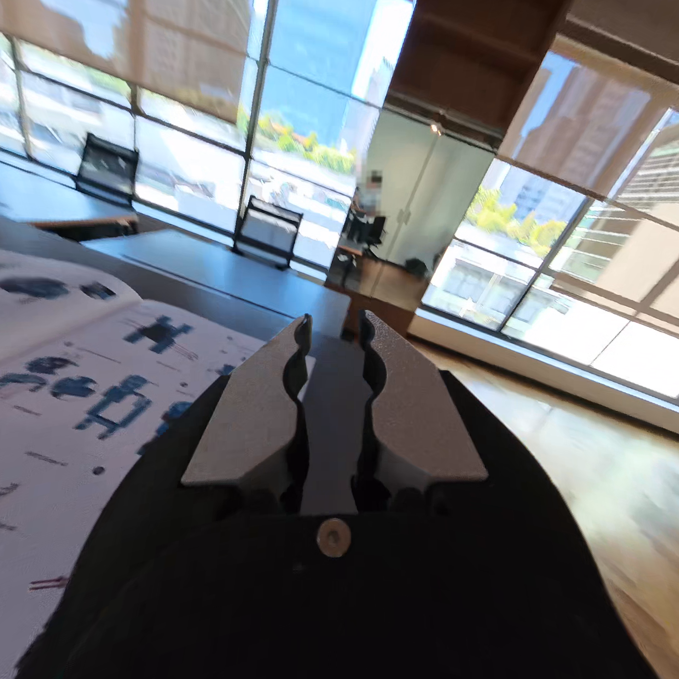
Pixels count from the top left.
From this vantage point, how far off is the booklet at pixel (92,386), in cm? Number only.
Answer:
20.8
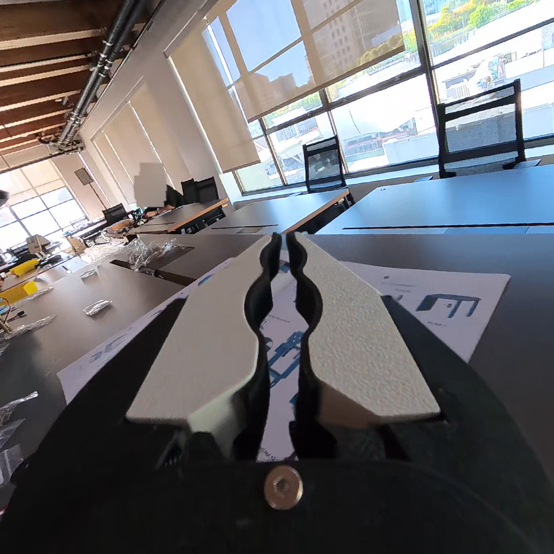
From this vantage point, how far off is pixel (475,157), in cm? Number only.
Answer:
186.4
